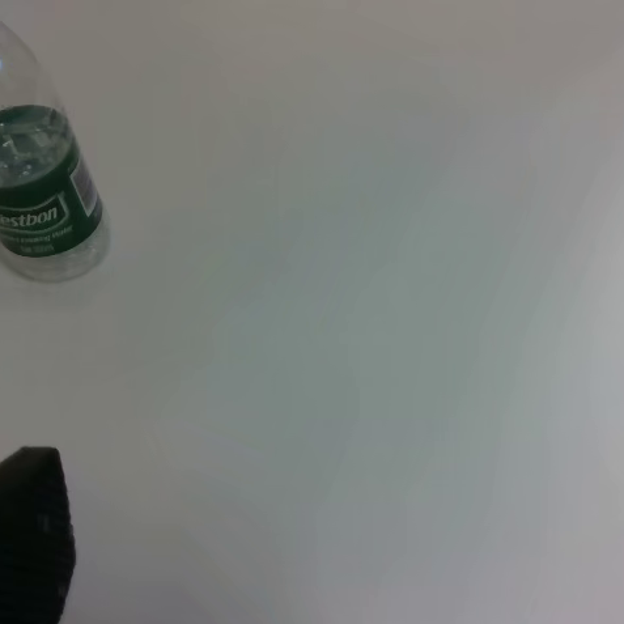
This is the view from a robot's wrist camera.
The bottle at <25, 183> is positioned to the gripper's left.
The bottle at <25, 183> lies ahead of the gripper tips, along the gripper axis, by 26.0 cm.
